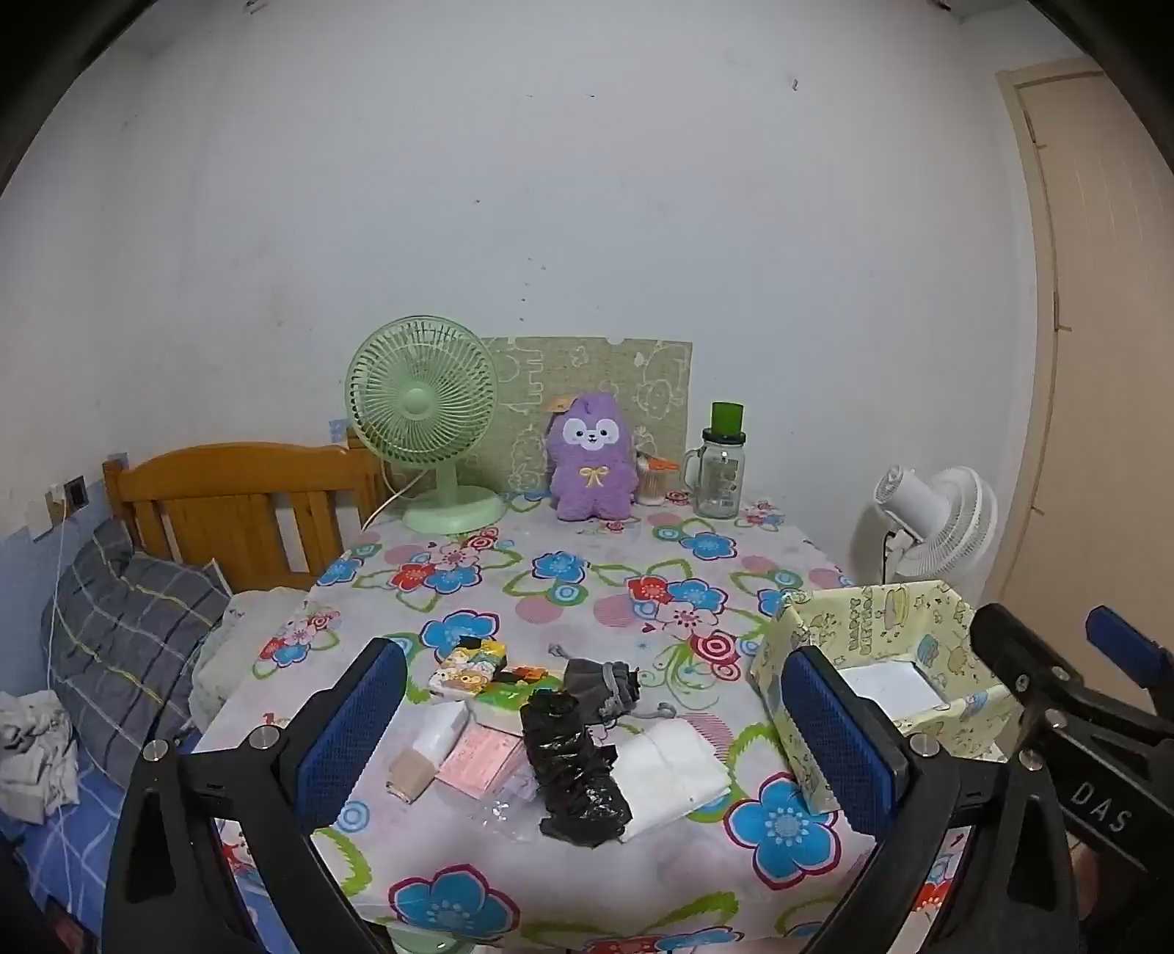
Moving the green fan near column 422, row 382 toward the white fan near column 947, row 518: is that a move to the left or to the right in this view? Right
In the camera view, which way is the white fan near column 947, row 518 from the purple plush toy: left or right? Right
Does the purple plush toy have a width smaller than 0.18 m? Yep
